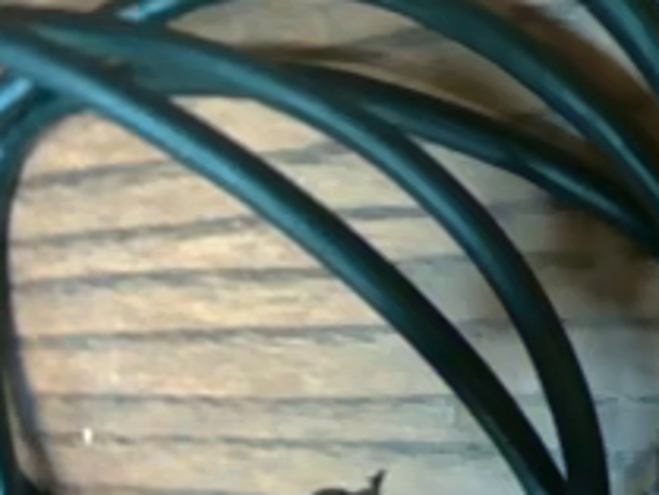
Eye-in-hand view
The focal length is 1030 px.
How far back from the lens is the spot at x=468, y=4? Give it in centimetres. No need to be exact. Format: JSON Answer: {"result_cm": 10}
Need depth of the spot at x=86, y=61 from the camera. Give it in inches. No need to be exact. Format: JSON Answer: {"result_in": 3}
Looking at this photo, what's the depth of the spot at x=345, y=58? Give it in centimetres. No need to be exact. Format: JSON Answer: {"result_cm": 11}
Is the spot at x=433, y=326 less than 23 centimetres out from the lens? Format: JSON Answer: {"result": true}
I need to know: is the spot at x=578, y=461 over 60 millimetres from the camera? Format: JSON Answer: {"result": true}
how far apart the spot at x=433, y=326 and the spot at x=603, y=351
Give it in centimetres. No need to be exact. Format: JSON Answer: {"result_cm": 2}
